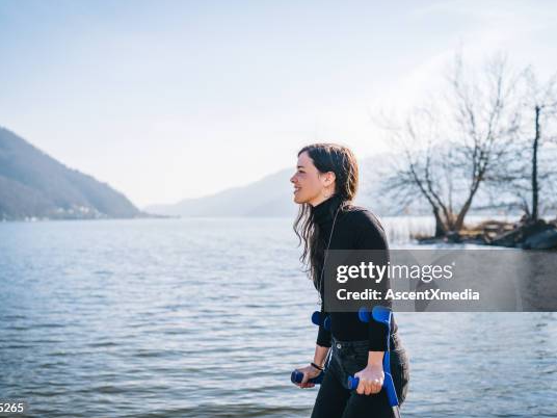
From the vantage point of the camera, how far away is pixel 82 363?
11498 mm

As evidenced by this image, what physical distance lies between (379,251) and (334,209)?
408 millimetres

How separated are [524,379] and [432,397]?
174 centimetres

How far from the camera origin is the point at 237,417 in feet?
26.3

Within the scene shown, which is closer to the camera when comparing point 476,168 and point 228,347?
point 228,347

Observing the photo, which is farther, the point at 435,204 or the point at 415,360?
the point at 435,204

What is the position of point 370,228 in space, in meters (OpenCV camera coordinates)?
(0.47, 0.10, 3.17)

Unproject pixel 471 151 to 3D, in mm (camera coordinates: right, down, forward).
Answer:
(12996, -3888, 41538)

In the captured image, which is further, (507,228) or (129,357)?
(507,228)

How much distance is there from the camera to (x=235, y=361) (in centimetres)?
1124

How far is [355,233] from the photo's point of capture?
10.5ft

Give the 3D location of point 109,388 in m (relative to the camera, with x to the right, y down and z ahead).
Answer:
(-2.65, 2.81, 9.54)

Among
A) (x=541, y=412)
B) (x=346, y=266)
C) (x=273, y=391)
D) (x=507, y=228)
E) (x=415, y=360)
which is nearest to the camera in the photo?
(x=346, y=266)

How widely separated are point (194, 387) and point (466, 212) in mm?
35872

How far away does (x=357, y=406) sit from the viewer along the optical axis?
3.27 m

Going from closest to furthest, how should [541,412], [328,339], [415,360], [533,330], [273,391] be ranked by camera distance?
[328,339]
[541,412]
[273,391]
[415,360]
[533,330]

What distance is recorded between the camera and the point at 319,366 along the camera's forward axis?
3.94 m

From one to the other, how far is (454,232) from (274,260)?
12199mm

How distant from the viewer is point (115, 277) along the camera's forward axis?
3179cm

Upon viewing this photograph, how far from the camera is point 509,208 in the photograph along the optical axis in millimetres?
37205

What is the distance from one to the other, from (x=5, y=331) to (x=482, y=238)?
2999cm

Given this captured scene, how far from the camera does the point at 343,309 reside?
11.1 feet

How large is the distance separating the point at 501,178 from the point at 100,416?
36975mm
